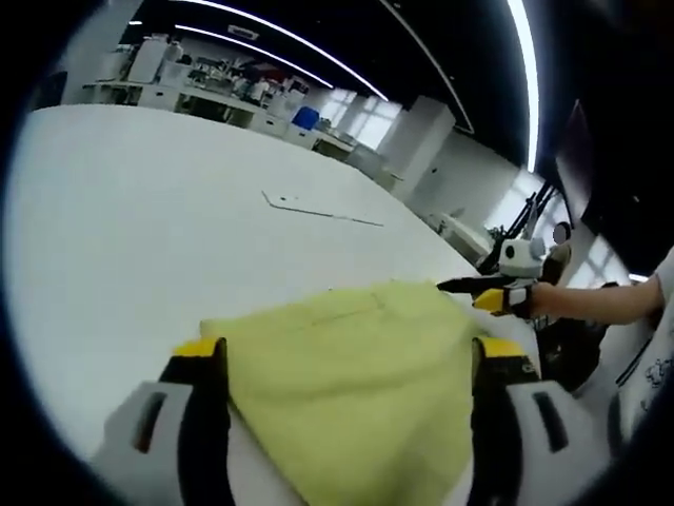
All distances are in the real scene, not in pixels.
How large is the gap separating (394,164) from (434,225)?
1924mm

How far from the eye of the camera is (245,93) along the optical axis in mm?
4049

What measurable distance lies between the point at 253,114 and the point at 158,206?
6.945ft

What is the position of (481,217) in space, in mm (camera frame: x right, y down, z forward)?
(2952, -656, 4244)

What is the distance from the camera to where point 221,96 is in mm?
1559

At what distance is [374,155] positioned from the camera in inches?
102.88

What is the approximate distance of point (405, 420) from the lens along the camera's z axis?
0.446 ft

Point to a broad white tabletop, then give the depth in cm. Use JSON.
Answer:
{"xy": [158, 231], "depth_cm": 15.7}

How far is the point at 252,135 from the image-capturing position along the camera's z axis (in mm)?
658

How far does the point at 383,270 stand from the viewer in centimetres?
34.2

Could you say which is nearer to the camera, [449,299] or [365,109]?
[449,299]

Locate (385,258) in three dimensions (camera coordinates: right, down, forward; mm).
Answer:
(67, 20, 385)

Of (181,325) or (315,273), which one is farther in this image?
(315,273)

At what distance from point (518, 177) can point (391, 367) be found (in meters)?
5.429

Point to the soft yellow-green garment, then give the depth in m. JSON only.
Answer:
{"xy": [358, 369], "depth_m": 0.163}

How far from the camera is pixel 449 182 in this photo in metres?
4.702

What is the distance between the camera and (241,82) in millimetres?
3886

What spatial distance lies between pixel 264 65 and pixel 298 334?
6872 mm

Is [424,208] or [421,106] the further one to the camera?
[424,208]
